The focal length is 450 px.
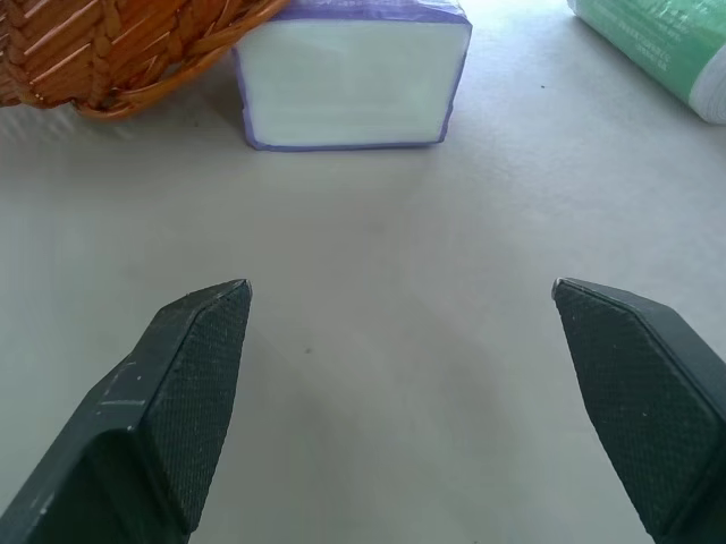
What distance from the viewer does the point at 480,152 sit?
0.211 meters

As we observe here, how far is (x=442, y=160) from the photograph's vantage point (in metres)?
0.207

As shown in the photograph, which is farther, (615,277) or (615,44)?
(615,44)

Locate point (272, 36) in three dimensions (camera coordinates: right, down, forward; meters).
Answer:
(-0.035, -0.092, 0.174)

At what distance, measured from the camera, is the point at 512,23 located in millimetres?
300

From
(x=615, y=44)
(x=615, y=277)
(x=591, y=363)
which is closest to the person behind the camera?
(x=591, y=363)

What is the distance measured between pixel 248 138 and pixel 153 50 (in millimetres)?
53

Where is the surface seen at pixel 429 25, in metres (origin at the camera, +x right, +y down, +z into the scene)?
(0.026, -0.098, 0.175)

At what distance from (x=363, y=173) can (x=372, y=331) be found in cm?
8.3

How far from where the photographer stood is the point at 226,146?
20.8cm

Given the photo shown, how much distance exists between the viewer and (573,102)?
0.789 ft

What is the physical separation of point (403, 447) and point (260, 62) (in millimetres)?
155

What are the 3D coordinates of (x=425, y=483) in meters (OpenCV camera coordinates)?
(0.016, 0.055, 0.115)

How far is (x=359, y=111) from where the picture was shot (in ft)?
0.663

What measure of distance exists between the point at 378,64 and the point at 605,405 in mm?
158

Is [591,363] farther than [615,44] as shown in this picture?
No

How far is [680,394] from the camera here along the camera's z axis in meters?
0.062

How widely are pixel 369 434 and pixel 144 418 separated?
0.078 meters

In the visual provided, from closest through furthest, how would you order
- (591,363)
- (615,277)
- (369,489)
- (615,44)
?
(591,363)
(369,489)
(615,277)
(615,44)

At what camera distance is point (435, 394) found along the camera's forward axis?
0.132 meters

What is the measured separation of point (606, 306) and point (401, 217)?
10.9cm

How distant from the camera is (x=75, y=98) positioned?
0.182 m

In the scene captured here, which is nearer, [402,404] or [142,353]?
[142,353]
